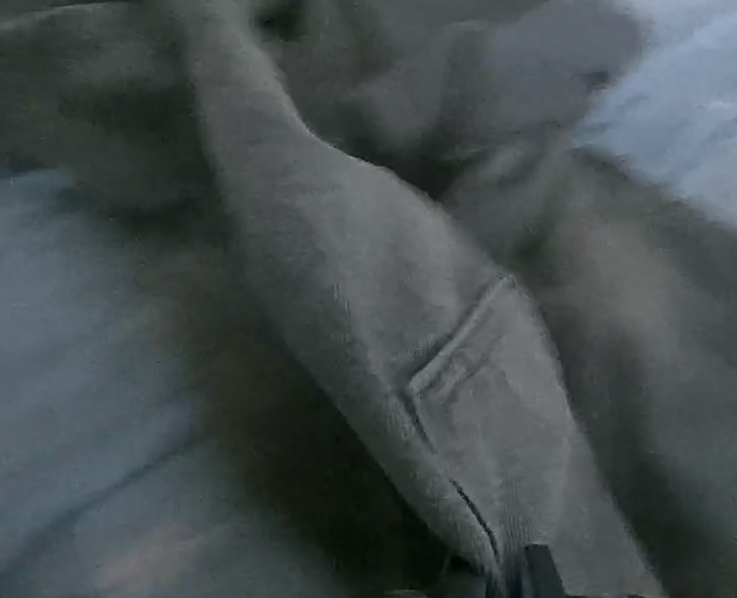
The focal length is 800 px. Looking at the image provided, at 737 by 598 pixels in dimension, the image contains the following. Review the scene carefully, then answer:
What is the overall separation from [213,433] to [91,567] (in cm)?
7.0

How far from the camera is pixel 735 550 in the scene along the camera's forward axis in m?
0.250

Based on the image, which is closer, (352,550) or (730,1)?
(352,550)

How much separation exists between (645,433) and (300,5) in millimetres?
353

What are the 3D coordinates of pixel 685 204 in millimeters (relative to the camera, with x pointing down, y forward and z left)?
(-52, 393, -164)

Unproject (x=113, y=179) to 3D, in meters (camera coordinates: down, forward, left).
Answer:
(-0.058, 0.367, 0.123)

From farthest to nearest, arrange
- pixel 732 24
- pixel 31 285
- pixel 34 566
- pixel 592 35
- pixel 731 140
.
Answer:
pixel 732 24 → pixel 731 140 → pixel 592 35 → pixel 31 285 → pixel 34 566

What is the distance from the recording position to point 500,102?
0.378m

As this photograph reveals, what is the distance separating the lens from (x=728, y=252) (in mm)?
367

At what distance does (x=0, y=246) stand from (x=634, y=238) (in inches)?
12.16

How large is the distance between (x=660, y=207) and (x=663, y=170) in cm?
8.1

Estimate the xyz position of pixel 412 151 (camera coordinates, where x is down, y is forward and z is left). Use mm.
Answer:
(-70, 374, -19)

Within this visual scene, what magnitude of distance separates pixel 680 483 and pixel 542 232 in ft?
0.442

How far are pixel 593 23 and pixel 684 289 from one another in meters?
0.176

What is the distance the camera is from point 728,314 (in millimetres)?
341

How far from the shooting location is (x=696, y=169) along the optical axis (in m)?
0.464

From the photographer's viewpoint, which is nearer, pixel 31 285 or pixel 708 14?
pixel 31 285

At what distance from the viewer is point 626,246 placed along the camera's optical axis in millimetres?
367

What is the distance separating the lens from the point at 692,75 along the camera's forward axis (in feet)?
1.856

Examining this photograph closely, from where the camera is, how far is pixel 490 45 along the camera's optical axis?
389 mm

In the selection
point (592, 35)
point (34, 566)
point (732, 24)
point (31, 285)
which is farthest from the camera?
point (732, 24)

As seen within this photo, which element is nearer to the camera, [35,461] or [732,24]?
[35,461]

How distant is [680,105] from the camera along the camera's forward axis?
52.6cm
